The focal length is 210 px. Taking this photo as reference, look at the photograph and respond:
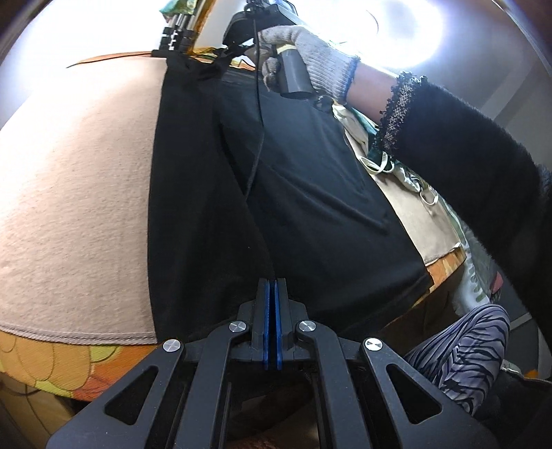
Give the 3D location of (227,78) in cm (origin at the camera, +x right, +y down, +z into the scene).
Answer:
(-7.6, -25.6, 29.0)

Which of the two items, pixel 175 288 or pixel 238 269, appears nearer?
pixel 175 288

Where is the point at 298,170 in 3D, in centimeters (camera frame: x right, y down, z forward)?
(2.8, -6.2, 21.6)

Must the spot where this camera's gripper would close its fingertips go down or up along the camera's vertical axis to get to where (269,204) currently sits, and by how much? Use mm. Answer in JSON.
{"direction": "up", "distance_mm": 54}

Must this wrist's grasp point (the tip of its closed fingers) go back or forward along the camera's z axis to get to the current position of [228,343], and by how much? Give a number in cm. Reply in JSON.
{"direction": "back", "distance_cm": 6.4}

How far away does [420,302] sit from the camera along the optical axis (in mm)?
207

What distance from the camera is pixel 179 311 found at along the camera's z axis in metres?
0.106

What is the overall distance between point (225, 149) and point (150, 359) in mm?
178

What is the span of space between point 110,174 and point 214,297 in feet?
0.410

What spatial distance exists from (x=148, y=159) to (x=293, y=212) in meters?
0.133

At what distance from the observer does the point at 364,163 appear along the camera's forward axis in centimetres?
30.3

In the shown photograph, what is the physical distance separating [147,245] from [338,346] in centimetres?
12.0

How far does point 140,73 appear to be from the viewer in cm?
22.4

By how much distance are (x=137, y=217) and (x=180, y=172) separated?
5.1 cm

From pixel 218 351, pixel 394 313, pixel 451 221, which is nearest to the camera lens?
pixel 218 351

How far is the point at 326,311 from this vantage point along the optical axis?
14.0 cm

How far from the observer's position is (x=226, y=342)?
67 millimetres

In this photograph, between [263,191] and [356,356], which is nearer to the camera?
[356,356]

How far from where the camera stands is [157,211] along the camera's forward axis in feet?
0.427

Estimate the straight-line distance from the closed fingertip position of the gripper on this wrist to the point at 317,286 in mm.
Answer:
39

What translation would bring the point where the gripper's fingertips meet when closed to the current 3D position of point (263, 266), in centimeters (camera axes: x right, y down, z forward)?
(-0.5, -1.0, 0.9)

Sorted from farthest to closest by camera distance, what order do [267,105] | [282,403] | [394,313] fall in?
[267,105] → [394,313] → [282,403]

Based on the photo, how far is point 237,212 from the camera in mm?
154

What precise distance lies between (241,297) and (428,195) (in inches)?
19.94

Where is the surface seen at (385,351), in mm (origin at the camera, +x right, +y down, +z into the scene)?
(41, 44, 59)

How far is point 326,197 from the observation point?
0.212 metres

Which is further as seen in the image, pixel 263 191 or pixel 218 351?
pixel 263 191
